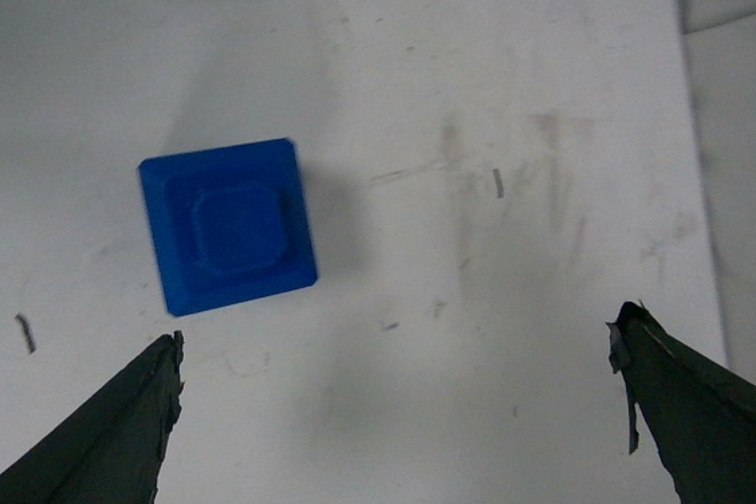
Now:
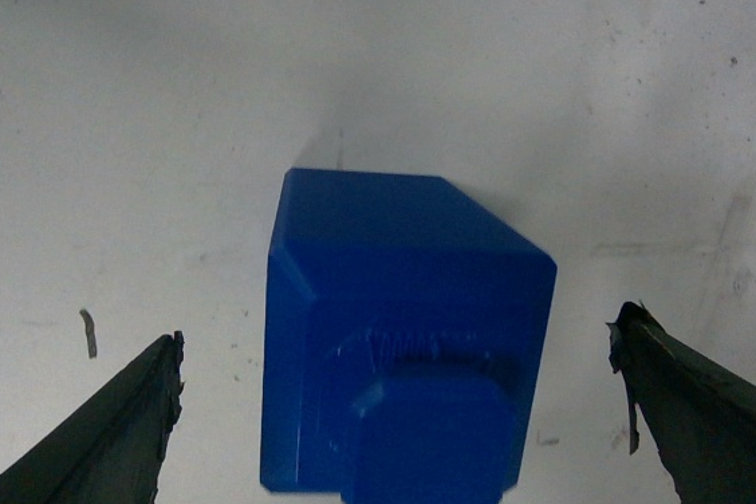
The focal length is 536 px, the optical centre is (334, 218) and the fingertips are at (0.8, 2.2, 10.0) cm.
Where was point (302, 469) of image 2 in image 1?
[187, 286]
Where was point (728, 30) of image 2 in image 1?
[401, 32]
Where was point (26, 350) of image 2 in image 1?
out of view
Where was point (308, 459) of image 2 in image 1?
[186, 275]
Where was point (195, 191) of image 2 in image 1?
[87, 204]
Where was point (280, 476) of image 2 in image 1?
[175, 298]
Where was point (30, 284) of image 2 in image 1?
out of view
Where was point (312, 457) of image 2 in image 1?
[190, 276]
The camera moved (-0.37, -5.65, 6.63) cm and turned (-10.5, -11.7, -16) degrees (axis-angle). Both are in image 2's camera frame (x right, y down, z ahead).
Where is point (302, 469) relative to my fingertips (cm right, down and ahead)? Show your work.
Same point in image 1: (187, 286)
Lens distortion: small
Corrected for the turn = (187, 286) rotated by (10.5, 11.7, 16) degrees = (300, 161)
Disparity in y = 161 - 469 = -308 px
Pixels from centre = 161 - 218 = -57 px
Depth = (focal length · move down - pixels from centre · move ahead) / disparity = (536 · (-5.65) - (-57) · 6.63) / (-308) = (-3028.4 - (-377.91)) / (-308) = -2650.49 / (-308) = 8.6 cm
Right of the camera = (x - centre x) · depth / focal length = (302 - 334) · 8.6 / 536 = -0.5 cm
Down from the camera = (y - centre y) · depth / focal length = (469 - 218) · 8.6 / 536 = 4.0 cm
From the fingertips = (right, down, depth) - fingertips = (-0.5, 4.0, 8.6) - (0.8, 2.2, 10.0) = (-1.3, 1.8, -1.4) cm
If I closed now, would that point be between the fingertips? yes
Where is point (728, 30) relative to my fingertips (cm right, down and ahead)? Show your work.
Same point in image 1: (401, 32)
Lens distortion: small
Corrected for the turn = (401, 32) rotated by (10.5, 11.7, 16) degrees = (599, -55)
Disparity in x = 599 - 728 = -129 px
Pixels from centre = 599 - 334 = 265 px
Depth = (focal length · move right - pixels from centre · move ahead) / disparity = (536 · (-0.37) - 265 · 6.63) / (-129) = (-198.32 - 1756.95) / (-129) = -1955.27 / (-129) = 15.2 cm
Right of the camera = (x - centre x) · depth / focal length = (728 - 334) · 15.2 / 536 = 11.2 cm
Down from the camera = (y - centre y) · depth / focal length = (30 - 218) · 15.2 / 536 = -5.3 cm
From the fingertips = (right, down, depth) - fingertips = (11.2, -5.3, 15.2) - (0.8, 2.2, 10.0) = (10.4, -7.5, 5.2) cm
If I closed now, would that point be between the fingertips? no
